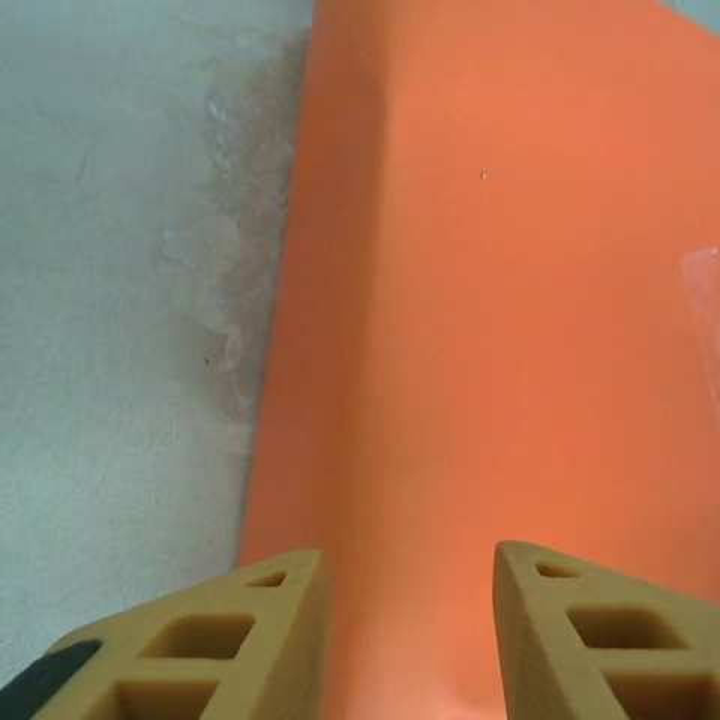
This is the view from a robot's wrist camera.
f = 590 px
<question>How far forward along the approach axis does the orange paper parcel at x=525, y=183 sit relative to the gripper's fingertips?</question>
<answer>4.1 inches</answer>
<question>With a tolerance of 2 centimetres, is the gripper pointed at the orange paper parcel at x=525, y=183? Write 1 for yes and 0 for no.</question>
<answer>0</answer>
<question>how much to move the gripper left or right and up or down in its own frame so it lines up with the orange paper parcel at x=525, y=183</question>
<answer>right 1.3 inches; up 1.7 inches</answer>
